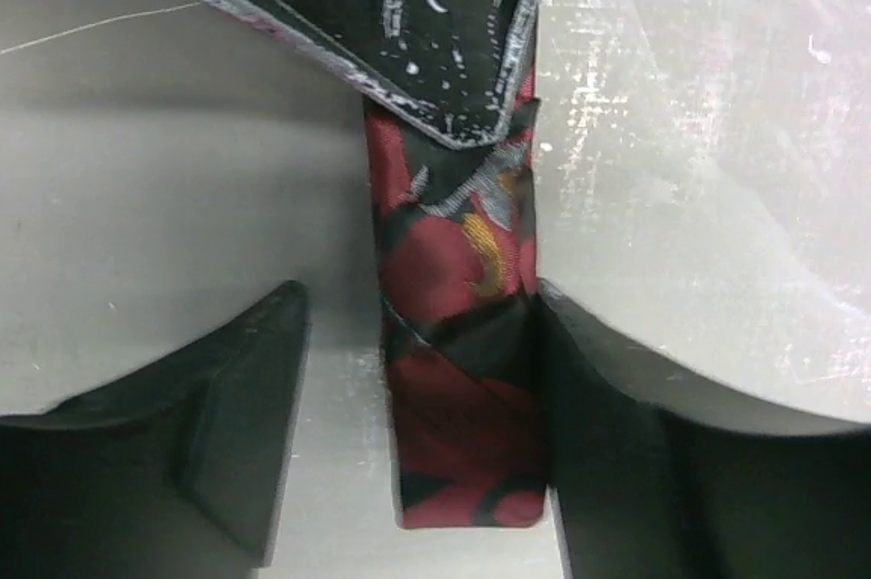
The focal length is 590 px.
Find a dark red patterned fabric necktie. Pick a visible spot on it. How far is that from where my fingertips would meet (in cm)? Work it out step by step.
Where the fingertips would meet: at (414, 294), depth ≈ 14.9 cm
Dark red patterned fabric necktie: at (452, 210), depth ≈ 11.5 cm
Ahead = object depth - fingertip depth = 11.5 - 14.9 = -3.4 cm
Right of the fingertips ≈ 0.7 cm
Down from the fingertips ≈ -2.1 cm
Straight-line distance = √(ahead² + right² + down²) = √((-3.4)² + 0.7² + (-2.1)²) = 4.1 cm
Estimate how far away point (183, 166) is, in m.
0.143
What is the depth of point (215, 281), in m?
0.151
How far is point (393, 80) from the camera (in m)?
0.100
